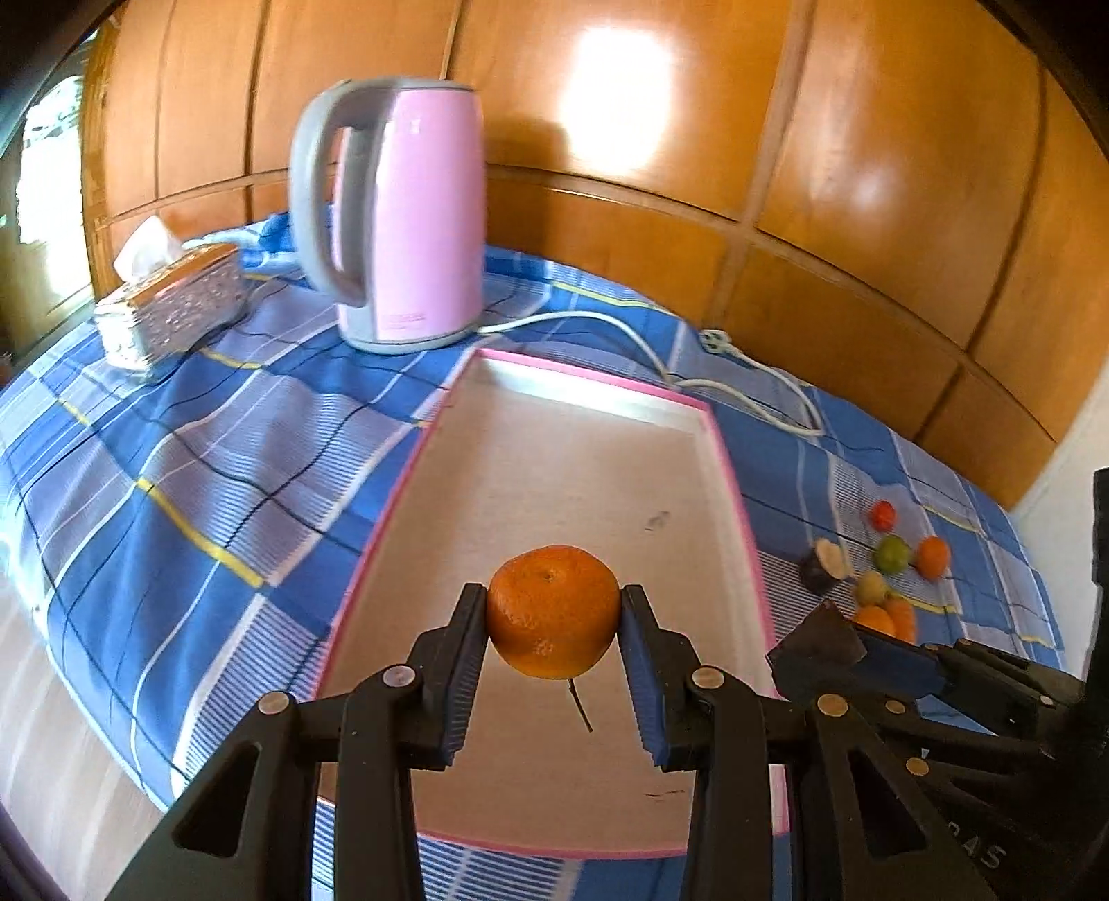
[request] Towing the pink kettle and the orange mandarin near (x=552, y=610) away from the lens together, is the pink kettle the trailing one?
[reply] No
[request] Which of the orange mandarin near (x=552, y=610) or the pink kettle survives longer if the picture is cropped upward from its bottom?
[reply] The pink kettle
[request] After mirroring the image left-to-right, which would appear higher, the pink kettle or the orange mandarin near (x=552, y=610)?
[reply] The pink kettle
